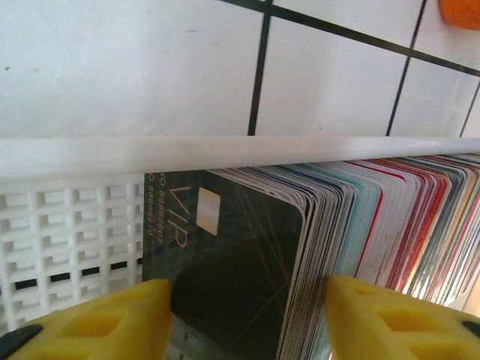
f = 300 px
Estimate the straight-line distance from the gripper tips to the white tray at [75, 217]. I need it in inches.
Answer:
From the end effector fingertips to the white tray at [75, 217] it is 2.4in.
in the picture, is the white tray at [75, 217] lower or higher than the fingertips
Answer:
In the picture, the white tray at [75, 217] appears higher than the fingertips.
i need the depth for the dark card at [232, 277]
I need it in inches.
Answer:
The distance from the camera to the dark card at [232, 277] comes out to 3.0in.
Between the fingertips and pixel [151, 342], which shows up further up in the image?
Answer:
The fingertips are further up in the image.
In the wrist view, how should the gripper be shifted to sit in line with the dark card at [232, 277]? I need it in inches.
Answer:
To aim the arm at the dark card at [232, 277], jog it 0.2in to the left and 0.6in up.
